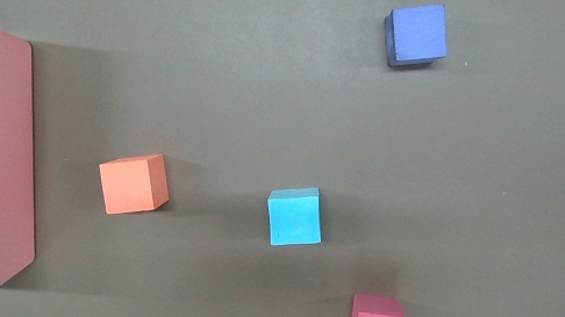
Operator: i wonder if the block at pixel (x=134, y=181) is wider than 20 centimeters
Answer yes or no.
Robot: no
